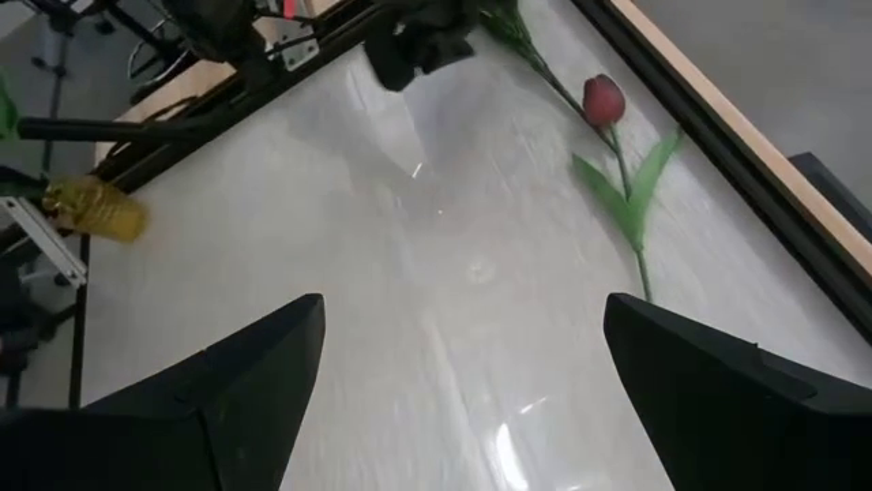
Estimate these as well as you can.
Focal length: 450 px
Operator: Compute the lateral displacement of the red tulip seen at 604,100 from the center of the fingertips. In centimetres, please.
Robot: Right by 13.6 centimetres
Operator: how much further does the gripper need to advance to be level with the red tulip seen at 604,100
In centimetres, please.
Robot: 30.3 centimetres
Operator: vertical offset of the red tulip seen at 604,100 from the tool axis in the gripper's own frame in centimetres?
Robot: Up by 3.6 centimetres
